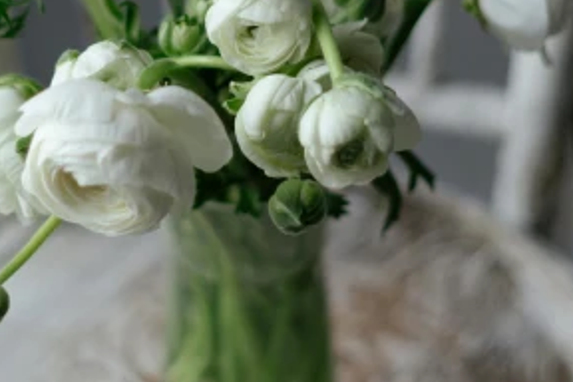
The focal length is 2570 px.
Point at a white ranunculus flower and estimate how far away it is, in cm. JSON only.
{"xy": [120, 154], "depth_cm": 90.0}
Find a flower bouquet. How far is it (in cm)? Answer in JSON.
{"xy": [225, 30], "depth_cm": 92.0}
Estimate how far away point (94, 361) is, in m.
1.33
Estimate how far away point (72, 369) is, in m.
1.32
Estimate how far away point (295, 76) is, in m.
0.93
